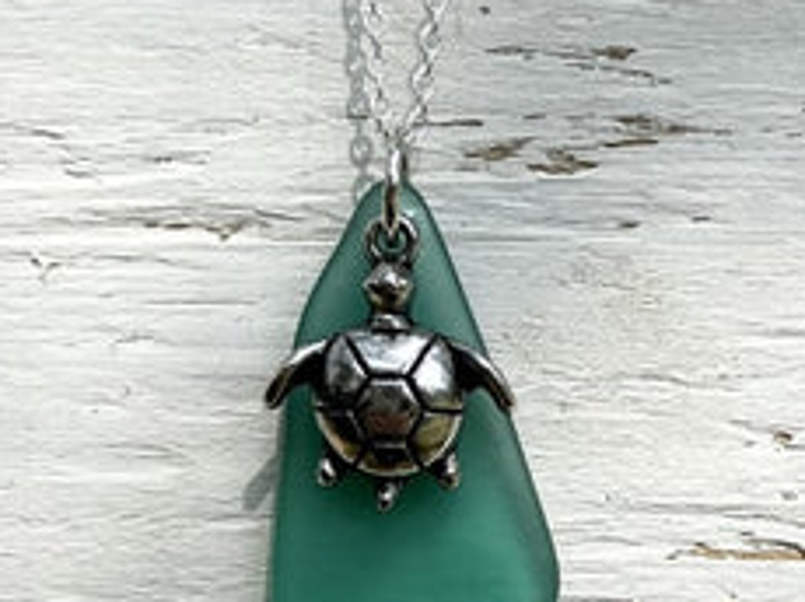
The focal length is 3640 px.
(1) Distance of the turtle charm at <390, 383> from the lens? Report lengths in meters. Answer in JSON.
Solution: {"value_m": 0.241}
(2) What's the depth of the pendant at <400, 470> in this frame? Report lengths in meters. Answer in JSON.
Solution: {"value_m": 0.244}
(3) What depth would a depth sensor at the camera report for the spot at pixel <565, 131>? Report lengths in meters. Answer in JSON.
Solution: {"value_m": 0.253}
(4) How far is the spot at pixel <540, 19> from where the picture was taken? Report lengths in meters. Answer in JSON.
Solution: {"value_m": 0.253}
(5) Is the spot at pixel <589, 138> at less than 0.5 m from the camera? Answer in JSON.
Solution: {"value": true}
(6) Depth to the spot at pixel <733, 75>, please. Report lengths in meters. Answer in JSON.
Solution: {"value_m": 0.252}
